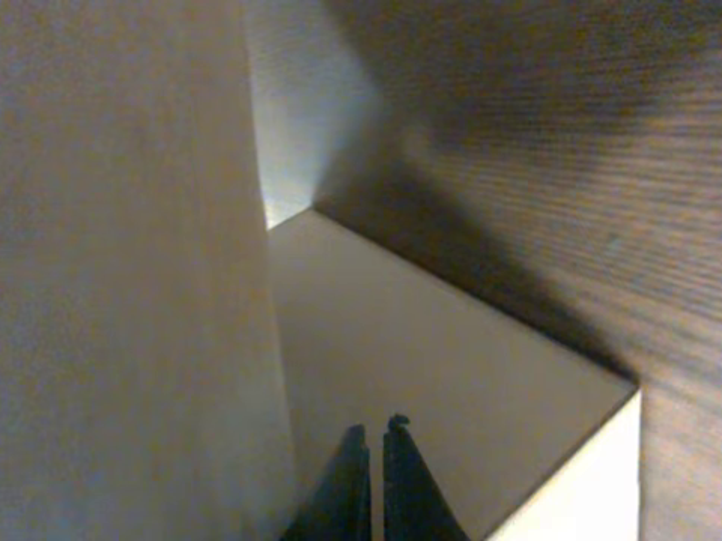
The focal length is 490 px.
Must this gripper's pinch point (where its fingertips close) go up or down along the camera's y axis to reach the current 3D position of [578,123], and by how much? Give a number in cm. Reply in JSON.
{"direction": "up", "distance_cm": 6.4}

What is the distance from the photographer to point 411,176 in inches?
6.42

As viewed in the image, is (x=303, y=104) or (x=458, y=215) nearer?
(x=458, y=215)

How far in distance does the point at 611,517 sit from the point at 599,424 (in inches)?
1.63

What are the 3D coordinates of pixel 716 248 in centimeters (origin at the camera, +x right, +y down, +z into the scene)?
(6.5, -0.4, 8.6)

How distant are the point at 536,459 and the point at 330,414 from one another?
5.6 centimetres

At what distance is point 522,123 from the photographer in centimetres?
11.0

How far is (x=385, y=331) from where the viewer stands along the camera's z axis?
0.542 feet

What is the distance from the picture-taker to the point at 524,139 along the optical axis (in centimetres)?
11.2

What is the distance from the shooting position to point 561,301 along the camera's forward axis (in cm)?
13.2

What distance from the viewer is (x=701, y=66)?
7.3 cm

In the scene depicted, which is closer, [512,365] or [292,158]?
[512,365]

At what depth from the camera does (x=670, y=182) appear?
0.09 m

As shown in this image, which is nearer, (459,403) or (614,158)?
(614,158)

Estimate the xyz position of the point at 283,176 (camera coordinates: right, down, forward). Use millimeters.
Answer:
(-44, -54, 281)

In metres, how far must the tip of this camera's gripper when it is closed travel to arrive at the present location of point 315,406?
0.05

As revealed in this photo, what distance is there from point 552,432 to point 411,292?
2.90 inches

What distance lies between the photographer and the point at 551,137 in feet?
0.34

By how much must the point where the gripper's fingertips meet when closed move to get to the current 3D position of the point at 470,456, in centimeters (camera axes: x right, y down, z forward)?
(2.4, 1.2, 2.5)

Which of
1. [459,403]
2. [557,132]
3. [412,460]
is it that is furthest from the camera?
[459,403]

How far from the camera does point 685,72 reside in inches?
2.97

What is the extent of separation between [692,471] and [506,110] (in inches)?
4.12

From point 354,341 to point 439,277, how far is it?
4.4 cm

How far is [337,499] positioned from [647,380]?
9.3 cm

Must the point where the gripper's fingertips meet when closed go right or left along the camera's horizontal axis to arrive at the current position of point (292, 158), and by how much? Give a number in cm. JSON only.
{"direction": "left", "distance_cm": 3.8}

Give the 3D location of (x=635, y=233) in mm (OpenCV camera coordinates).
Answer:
(58, -8, 100)

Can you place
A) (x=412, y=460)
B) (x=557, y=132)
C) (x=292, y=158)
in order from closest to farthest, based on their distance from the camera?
1. (x=412, y=460)
2. (x=557, y=132)
3. (x=292, y=158)
